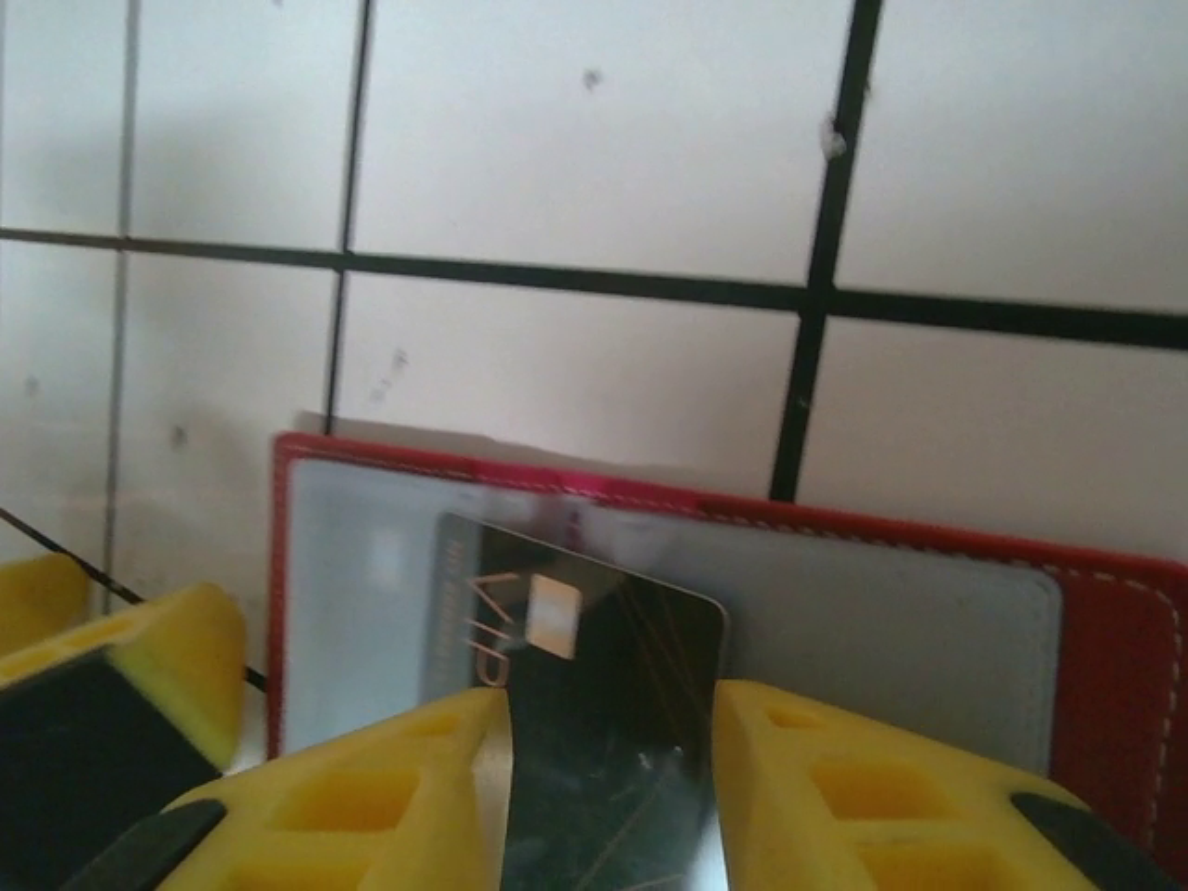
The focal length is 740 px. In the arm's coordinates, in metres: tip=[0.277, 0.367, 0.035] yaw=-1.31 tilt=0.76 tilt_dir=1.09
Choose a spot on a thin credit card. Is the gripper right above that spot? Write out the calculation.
Thin credit card: at (604, 654)
Where the gripper would land: (676, 689)
Gap right in the picture: about -0.013 m
Gap up in the picture: about 0.003 m
Picture right, in the arm's axes = (cos(yaw), sin(yaw)) = (cos(-1.31), sin(-1.31)) = (0.258, -0.966)
Picture up, in the arm's axes = (-sin(yaw), cos(yaw)) = (0.966, 0.258)
Move = gap right * picture right + gap up * picture up = -0.013 * (0.258, -0.966) + 0.003 * (0.966, 0.258) = (0.000, 0.013) m
New position = tip + move = (0.277, 0.367) + (0.000, 0.013) = (0.277, 0.380) m
Distance to move = sqrt(0.000^2 + 0.013^2) = 0.013 m
Lined up (within 0.02 m)? 0.013 < 0.02, so yes
